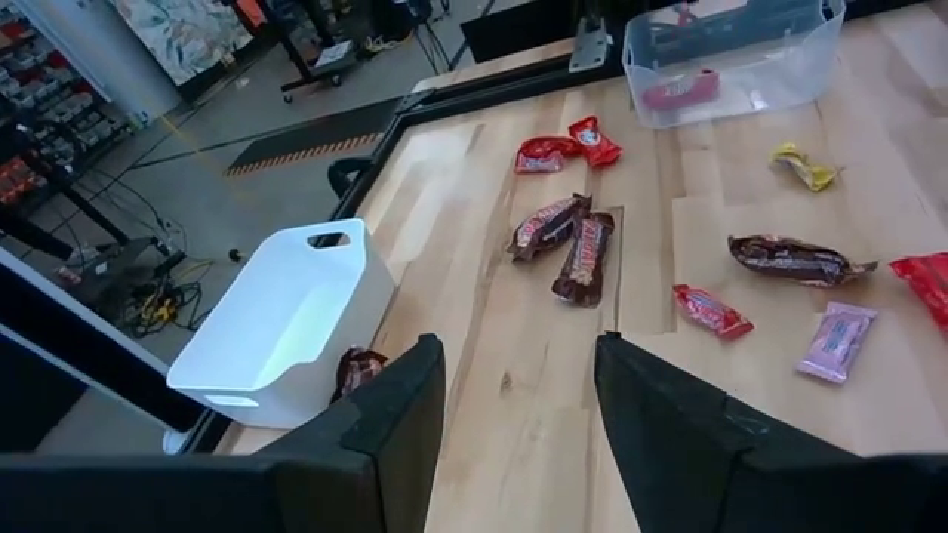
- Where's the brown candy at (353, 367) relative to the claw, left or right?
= left
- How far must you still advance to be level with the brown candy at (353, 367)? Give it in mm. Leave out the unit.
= 256
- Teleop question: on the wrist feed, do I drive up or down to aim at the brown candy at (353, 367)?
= down
